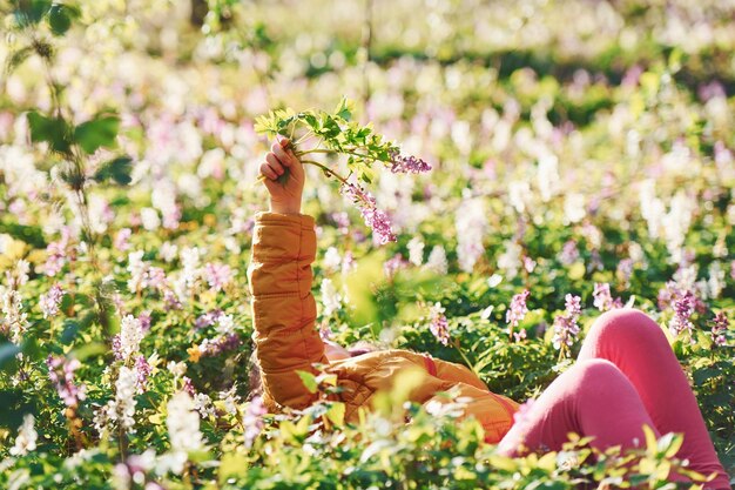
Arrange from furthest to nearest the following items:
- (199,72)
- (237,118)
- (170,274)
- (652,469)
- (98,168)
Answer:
(199,72), (237,118), (170,274), (98,168), (652,469)

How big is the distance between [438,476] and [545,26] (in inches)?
543

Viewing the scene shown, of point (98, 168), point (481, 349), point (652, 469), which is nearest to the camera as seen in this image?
point (652, 469)

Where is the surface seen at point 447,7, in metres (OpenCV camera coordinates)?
(1.00, -2.95, 11.95)

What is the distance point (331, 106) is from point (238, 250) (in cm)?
550

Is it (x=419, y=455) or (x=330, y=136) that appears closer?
(x=419, y=455)

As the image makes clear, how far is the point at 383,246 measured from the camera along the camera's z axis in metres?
5.90

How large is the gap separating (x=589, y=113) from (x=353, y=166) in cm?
868

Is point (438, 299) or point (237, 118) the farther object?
point (237, 118)

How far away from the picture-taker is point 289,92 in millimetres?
11672

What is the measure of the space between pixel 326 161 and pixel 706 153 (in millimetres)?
3270

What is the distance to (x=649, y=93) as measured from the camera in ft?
25.7

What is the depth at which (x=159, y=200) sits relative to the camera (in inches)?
241

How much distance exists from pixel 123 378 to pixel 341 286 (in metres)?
2.11

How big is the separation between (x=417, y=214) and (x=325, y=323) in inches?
99.6

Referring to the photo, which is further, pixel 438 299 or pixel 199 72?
pixel 199 72

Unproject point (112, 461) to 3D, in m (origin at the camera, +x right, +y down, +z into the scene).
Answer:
(-0.81, 0.69, 3.06)

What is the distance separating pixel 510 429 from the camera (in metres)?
3.25

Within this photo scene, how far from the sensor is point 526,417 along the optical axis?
2795 millimetres

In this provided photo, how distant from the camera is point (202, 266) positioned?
5.42m

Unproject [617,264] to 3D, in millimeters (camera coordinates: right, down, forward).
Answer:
(1501, 120, 5781)

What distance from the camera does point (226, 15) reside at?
6781 millimetres

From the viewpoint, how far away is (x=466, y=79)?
39.5ft
